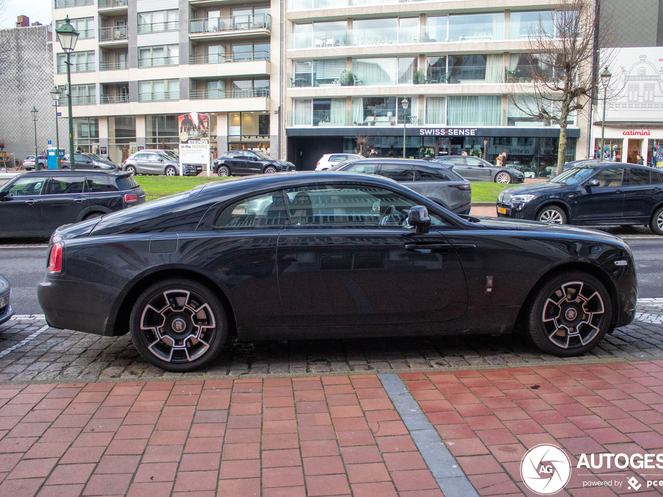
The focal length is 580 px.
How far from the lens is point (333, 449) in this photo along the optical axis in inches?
125

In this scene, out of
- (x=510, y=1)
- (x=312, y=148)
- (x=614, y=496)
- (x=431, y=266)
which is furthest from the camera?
(x=312, y=148)

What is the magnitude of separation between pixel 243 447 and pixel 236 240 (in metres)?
1.63

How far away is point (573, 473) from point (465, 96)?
41.3 metres

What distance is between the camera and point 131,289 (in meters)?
4.28

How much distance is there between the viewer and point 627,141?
41613 mm

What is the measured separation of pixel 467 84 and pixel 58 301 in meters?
40.2

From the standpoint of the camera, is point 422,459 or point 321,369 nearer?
point 422,459

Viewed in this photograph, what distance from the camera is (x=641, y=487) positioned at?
9.09ft

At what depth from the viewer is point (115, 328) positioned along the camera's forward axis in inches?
172

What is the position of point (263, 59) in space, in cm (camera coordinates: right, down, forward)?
(-549, -1534, 4685)

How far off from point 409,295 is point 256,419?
1.53 m

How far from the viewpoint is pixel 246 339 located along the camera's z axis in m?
4.37

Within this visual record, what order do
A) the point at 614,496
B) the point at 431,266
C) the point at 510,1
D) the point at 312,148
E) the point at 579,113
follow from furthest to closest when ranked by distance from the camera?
the point at 312,148, the point at 510,1, the point at 579,113, the point at 431,266, the point at 614,496

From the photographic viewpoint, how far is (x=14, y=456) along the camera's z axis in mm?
3113

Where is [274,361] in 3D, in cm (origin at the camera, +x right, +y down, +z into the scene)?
(-46, 91, 462)

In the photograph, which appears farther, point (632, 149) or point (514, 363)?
point (632, 149)

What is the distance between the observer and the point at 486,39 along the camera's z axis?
40.4 metres

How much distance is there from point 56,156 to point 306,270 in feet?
95.5

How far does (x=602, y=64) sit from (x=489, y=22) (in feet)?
27.2

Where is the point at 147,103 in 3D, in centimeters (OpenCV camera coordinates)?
(-1604, -1264, 5029)

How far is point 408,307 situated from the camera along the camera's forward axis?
174 inches
